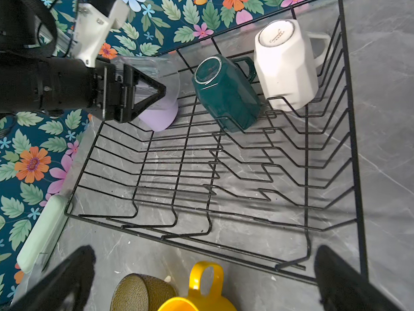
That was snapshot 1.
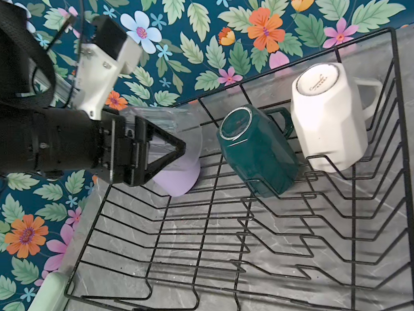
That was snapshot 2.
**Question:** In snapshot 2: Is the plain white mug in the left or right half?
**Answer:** right

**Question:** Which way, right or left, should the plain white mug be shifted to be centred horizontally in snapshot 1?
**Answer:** left

